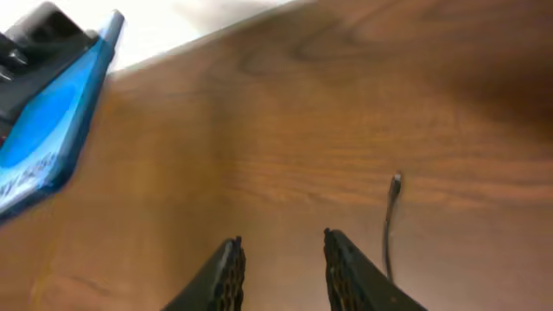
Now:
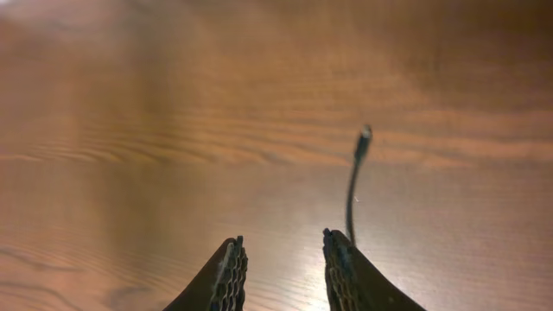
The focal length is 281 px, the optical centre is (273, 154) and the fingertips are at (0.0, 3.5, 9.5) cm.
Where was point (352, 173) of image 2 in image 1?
[388, 212]
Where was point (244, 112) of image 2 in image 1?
[295, 159]
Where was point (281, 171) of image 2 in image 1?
[325, 209]
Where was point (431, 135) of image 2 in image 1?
[455, 179]
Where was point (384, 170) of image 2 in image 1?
[416, 210]
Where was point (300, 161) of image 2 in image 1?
[342, 201]
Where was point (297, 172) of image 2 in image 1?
[340, 210]
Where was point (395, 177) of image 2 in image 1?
[426, 216]
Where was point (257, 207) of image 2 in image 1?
[303, 241]
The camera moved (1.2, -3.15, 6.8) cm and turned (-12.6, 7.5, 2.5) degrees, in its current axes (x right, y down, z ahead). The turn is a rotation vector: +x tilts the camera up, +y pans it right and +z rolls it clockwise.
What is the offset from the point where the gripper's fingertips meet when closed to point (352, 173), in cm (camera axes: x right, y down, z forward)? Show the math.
Match in image 1: (388, 212)
Lens distortion: small
Without the rotation = (388, 212) rotated by (12.6, -7.5, -2.5) degrees = (346, 144)
Parallax in y = 144 − 173 = -29 px
Pixels from centre = 144 − 154 = -10 px
Depth = (focal length × move down − pixels from centre × move ahead) ÷ parallax = (281 × (-3.15) − (-10) × 6.8) ÷ (-29) = (-885.15 − (-68)) ÷ (-29) = -817.15 ÷ (-29) = 28.2 cm
Right of the camera = (x − centre x) × depth ÷ focal length = (352 − 273) × 28.2 ÷ 281 = 7.9 cm
Down from the camera = (y − centre y) × depth ÷ focal length = (173 − 154) × 28.2 ÷ 281 = 1.9 cm
Offset = (right, down, depth) − fingertips = (7.9, 1.9, 28.2) − (0.0, 3.5, 9.5) = (7.9, -1.6, 18.7) cm
If I closed now, would that point be between the fingertips? no
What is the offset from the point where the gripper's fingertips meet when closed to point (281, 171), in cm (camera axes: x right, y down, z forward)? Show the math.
Match in image 1: (325, 209)
Lens distortion: small
Without the rotation = (325, 209) rotated by (12.6, -7.5, -2.5) degrees = (288, 145)
Parallax in y = 145 − 171 = -26 px
Pixels from centre = 145 − 154 = -9 px
Depth = (focal length × move down − pixels from centre × move ahead) ÷ parallax = (281 × (-3.15) − (-9) × 6.8) ÷ (-26) = (-885.15 − (-61.2)) ÷ (-26) = -823.95 ÷ (-26) = 31.7 cm
Right of the camera = (x − centre x) × depth ÷ focal length = (281 − 273) × 31.7 ÷ 281 = 0.9 cm
Down from the camera = (y − centre y) × depth ÷ focal length = (171 − 154) × 31.7 ÷ 281 = 1.9 cm
Offset = (right, down, depth) − fingertips = (0.9, 1.9, 31.7) − (0.0, 3.5, 9.5) = (0.9, -1.6, 22.2) cm
If I closed now, would that point be between the fingertips? no
